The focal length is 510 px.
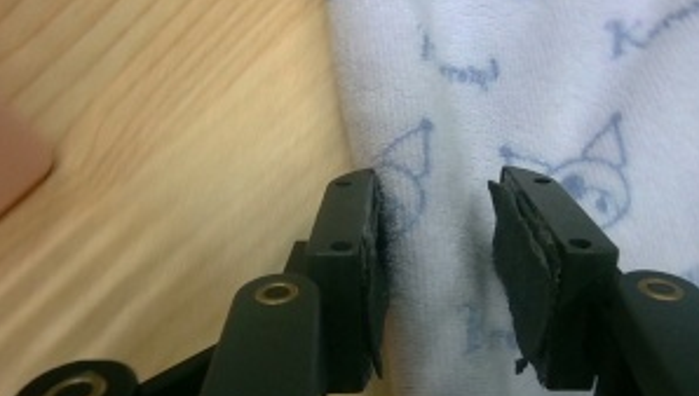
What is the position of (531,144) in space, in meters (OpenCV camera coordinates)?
(0.040, -0.012, 0.109)

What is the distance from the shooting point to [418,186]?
0.101 m

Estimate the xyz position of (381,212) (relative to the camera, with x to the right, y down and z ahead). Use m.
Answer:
(0.006, 0.003, 0.099)

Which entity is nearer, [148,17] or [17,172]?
[17,172]

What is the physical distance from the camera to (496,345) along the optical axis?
0.092 metres

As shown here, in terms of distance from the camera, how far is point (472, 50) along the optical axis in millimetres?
118

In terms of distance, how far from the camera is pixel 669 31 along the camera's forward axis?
0.399ft

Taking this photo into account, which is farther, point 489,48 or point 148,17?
point 148,17

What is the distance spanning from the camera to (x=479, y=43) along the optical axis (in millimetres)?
119

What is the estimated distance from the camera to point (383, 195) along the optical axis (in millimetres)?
102

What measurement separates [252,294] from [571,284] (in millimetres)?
47

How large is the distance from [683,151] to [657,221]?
0.020m

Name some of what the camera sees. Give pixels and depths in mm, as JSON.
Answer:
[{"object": "printed cloth", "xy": [439, 230], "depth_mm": 98}]

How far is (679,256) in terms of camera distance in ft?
0.321

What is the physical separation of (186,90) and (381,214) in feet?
0.208

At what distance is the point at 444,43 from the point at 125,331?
3.67 inches

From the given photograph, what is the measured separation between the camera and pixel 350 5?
118 millimetres
